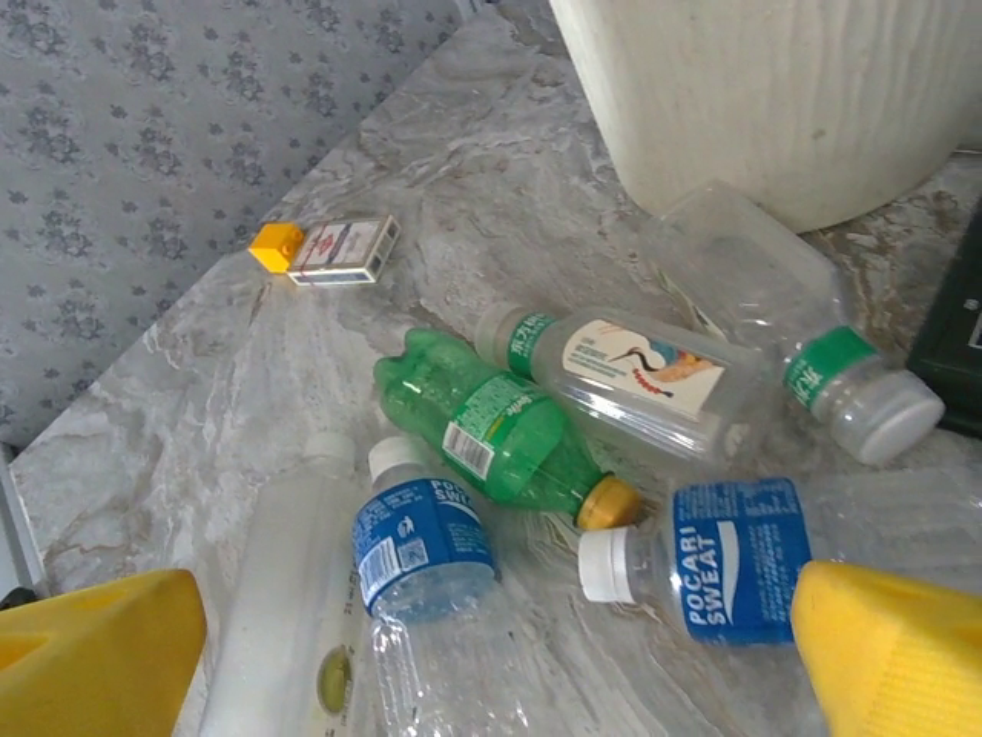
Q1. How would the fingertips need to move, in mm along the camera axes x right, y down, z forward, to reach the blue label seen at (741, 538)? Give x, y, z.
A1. (89, 26, 122)

